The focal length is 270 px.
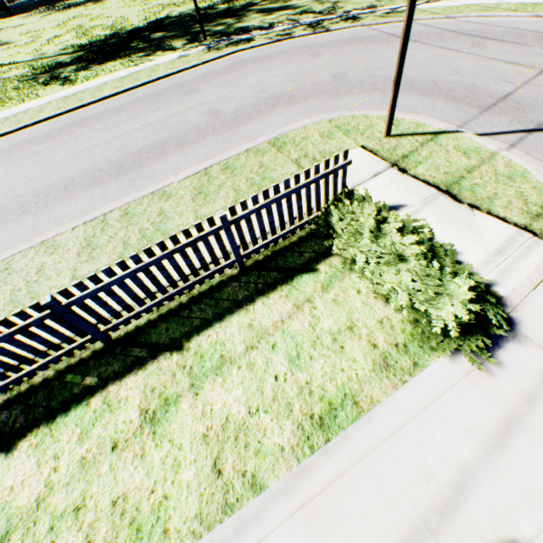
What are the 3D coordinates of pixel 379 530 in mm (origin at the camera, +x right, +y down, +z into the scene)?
(1066, 2555, 2676)

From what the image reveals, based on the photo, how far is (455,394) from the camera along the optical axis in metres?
3.28

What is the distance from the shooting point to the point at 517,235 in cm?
439

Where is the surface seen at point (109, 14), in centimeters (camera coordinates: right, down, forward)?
(-1755, -2772, 2933)

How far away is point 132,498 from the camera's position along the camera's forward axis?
314cm

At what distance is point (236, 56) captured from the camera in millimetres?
13039

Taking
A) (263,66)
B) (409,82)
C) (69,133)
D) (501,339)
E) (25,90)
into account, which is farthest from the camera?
(25,90)

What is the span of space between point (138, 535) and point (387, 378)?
3323 millimetres

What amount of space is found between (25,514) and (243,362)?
9.96 ft

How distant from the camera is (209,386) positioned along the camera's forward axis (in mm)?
3779

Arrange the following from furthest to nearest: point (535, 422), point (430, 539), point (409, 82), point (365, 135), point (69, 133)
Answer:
point (69, 133)
point (409, 82)
point (365, 135)
point (535, 422)
point (430, 539)

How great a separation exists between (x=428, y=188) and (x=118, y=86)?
562 inches

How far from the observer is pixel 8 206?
25.0ft

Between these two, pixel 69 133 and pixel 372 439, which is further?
pixel 69 133

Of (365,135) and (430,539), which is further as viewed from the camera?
(365,135)

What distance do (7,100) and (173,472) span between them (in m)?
20.6

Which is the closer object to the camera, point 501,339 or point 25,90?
point 501,339

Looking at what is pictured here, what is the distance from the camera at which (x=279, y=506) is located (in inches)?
114

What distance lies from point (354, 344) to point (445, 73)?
9.61 m

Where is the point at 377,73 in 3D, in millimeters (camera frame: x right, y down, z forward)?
(3611, -6772, 9281)

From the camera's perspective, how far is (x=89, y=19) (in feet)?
95.9

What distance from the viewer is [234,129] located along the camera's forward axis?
27.6 feet

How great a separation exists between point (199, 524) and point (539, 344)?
4582 mm
